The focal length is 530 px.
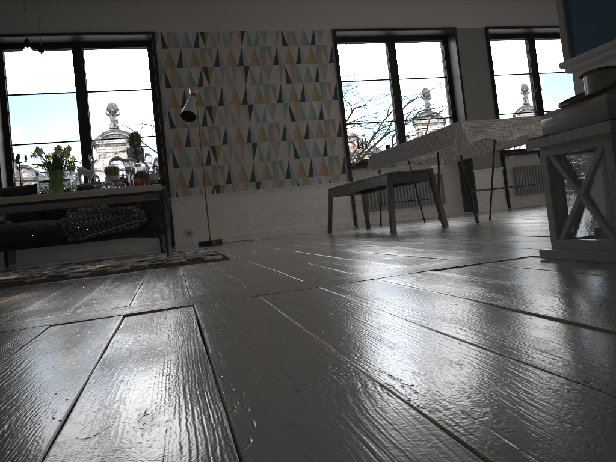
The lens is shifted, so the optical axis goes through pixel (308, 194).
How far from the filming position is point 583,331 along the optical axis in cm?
67

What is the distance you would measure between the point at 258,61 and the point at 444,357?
6.48 m

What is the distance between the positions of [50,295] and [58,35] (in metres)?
5.12

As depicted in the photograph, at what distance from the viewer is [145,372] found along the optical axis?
70 centimetres

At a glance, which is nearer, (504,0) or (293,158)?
(293,158)

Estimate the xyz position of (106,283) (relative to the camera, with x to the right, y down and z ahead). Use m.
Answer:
(-0.85, 0.37, 2.25)

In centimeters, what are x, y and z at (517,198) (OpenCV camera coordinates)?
(312, 6, 791)

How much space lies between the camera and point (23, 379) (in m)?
0.74

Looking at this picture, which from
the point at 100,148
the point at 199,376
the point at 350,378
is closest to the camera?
the point at 350,378

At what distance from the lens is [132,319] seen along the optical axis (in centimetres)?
118

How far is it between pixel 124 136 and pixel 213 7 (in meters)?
31.3

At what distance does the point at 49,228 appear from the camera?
4.48 metres

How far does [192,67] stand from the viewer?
6.56m

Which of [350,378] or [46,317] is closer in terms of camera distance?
[350,378]

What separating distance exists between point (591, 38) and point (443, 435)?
1608 mm

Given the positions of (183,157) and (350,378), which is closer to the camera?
(350,378)

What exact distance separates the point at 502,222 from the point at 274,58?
404 centimetres

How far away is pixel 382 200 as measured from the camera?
726cm

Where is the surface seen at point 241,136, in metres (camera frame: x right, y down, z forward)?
(-0.83, -0.73, 6.65)

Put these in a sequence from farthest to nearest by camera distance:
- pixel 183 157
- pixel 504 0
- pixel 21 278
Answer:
pixel 504 0 → pixel 183 157 → pixel 21 278

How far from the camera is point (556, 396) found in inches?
18.4

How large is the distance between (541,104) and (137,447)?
8557mm

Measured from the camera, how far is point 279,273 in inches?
72.0
